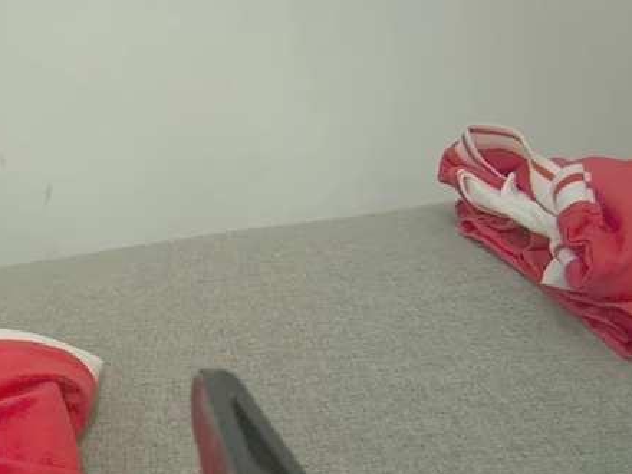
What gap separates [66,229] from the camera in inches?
25.14

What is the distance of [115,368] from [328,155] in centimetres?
39.1

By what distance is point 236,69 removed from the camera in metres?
0.631

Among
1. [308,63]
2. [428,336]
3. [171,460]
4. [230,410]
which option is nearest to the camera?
[230,410]

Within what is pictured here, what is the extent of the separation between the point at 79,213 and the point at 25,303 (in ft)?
0.878

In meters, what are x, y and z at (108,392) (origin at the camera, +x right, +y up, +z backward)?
(-0.085, -0.064, -0.292)

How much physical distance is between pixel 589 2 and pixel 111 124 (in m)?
0.382

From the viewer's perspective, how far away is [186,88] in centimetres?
62.7

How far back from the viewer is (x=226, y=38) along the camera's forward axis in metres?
0.623

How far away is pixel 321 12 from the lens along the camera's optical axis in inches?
24.95

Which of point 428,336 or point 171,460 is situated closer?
point 171,460

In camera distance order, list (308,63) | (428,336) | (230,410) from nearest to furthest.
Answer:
(230,410), (428,336), (308,63)

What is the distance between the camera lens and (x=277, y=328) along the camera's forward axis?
34.8 centimetres

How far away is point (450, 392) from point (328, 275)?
0.392 feet

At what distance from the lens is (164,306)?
0.373m

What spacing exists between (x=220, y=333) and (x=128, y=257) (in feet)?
0.429

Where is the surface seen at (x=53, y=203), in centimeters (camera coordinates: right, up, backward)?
(-23.2, 3.8, -63.0)

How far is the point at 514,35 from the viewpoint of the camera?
0.672 metres

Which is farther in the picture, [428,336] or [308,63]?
[308,63]

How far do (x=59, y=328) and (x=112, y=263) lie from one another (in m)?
0.094

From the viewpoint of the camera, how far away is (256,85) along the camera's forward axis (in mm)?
640

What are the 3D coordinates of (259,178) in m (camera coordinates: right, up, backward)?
(-0.051, 0.052, -0.665)
